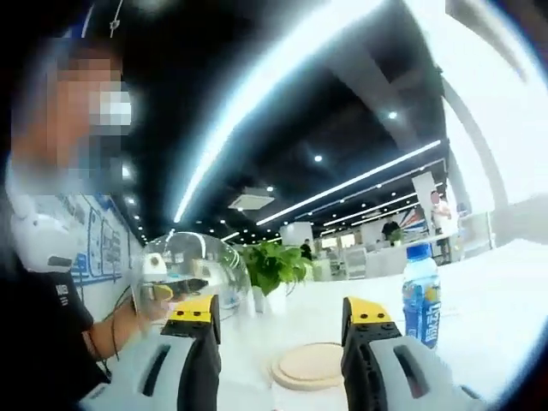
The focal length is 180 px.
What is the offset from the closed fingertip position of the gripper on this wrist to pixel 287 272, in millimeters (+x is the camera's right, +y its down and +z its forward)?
(10, 171, 514)

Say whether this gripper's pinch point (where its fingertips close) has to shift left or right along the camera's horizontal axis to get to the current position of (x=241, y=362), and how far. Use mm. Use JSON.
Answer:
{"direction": "left", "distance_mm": 98}

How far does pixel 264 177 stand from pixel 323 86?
2190mm

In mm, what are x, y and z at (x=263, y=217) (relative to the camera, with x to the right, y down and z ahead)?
(-548, 197, 5433)

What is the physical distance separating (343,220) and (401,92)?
411.9cm

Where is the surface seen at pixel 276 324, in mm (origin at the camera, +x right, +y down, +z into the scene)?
(-19, 390, 540)

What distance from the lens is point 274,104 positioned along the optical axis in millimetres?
2113

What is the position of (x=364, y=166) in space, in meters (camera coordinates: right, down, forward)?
(1.804, -0.979, 3.584)

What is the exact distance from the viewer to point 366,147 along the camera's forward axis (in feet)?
9.985

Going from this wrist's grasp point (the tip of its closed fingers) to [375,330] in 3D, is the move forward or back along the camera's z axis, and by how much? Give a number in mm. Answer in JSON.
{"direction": "back", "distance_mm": 67}

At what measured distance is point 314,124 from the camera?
2.517 metres

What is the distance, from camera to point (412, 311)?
190mm

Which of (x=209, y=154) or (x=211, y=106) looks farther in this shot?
(x=209, y=154)

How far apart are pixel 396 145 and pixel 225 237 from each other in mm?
5529

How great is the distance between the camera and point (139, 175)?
2714 millimetres

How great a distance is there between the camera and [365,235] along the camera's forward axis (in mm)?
4902

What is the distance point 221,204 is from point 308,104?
10.572 ft

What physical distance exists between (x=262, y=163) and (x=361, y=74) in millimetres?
2295

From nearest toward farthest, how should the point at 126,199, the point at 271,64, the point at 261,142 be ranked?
the point at 271,64
the point at 261,142
the point at 126,199

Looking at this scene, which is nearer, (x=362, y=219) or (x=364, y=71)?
(x=364, y=71)

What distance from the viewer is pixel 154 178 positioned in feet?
9.651

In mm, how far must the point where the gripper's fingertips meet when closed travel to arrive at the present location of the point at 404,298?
219

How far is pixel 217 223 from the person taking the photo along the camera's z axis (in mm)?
5437

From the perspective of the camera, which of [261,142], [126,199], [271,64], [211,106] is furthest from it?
[126,199]

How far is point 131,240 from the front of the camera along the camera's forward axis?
448.8cm

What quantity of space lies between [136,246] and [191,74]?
606.2 cm

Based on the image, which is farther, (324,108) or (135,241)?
(135,241)
